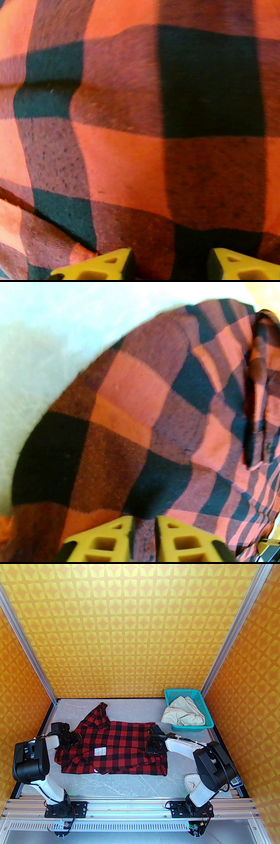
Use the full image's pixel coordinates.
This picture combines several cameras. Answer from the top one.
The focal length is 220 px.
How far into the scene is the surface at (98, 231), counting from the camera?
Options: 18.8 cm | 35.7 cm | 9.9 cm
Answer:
9.9 cm
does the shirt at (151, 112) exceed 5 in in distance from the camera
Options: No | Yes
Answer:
No
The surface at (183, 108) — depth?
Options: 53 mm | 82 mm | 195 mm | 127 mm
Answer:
82 mm
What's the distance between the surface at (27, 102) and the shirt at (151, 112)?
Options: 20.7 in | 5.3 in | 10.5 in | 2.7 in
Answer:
2.7 in
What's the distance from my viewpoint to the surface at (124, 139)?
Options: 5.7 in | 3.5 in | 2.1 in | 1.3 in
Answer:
3.5 in
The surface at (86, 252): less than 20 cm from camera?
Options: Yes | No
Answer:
Yes
